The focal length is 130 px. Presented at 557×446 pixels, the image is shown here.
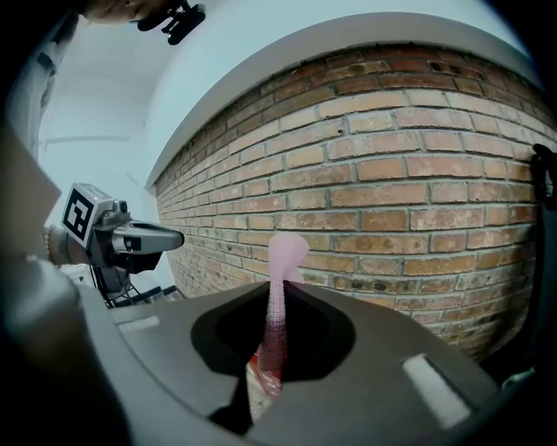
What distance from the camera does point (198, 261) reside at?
785 millimetres

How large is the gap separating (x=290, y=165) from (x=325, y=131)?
0.134 metres

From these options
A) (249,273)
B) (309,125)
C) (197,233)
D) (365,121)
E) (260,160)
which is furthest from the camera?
(197,233)

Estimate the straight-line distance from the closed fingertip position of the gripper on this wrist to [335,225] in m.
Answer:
0.264

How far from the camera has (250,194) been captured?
45.1 cm

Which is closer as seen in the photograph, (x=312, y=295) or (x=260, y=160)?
(x=312, y=295)

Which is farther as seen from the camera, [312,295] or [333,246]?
[333,246]

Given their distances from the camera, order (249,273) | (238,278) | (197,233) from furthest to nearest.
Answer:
(197,233)
(238,278)
(249,273)

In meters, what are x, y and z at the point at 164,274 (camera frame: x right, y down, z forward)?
(-1.541, 0.769, 1.359)

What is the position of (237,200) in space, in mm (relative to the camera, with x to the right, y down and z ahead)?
(-163, -67, 496)

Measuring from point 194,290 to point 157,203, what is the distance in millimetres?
1223

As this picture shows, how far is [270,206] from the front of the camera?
415 millimetres

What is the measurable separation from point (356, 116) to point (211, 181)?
0.602 meters

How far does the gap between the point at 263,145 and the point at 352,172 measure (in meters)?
0.284

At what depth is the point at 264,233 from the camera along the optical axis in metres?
0.445

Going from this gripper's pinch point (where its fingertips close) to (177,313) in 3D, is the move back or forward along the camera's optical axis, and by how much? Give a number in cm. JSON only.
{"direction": "back", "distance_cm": 6.3}

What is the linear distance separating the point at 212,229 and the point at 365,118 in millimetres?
725

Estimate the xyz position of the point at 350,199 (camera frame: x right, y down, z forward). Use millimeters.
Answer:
(172, -46, 293)

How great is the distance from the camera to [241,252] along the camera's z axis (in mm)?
524

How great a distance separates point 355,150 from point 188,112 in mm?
609

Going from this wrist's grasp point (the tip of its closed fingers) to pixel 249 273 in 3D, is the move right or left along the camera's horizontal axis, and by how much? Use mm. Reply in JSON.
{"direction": "left", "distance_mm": 118}

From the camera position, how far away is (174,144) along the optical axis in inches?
22.66

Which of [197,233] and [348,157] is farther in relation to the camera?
[197,233]

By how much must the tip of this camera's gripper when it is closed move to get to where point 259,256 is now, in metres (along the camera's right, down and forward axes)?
(-0.065, 0.090, 0.366)

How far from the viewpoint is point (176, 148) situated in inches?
24.85

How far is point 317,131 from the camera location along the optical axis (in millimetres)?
304

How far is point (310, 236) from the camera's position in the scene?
360mm
